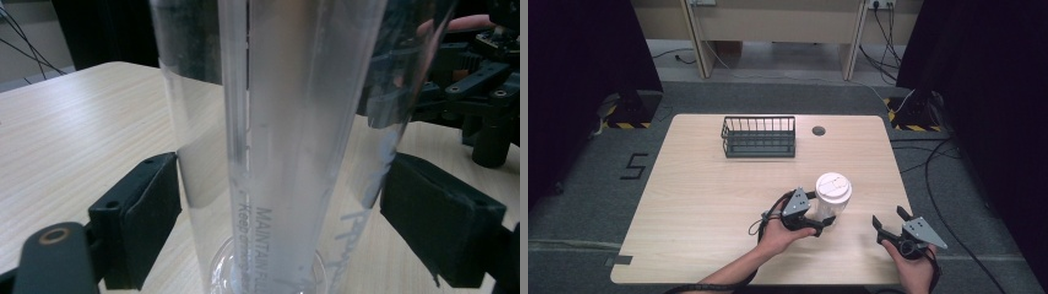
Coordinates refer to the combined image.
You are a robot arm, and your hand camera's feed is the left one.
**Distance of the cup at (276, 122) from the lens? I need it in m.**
Estimated at 0.056m.

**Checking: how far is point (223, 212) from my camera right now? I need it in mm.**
That's 73mm.

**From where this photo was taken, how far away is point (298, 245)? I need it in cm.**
Close to 7.5cm.

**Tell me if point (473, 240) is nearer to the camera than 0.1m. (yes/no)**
Yes

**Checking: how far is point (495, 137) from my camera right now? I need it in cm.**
It's about 22.7cm away.

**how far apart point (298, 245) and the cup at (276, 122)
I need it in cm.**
roughly 3.8cm

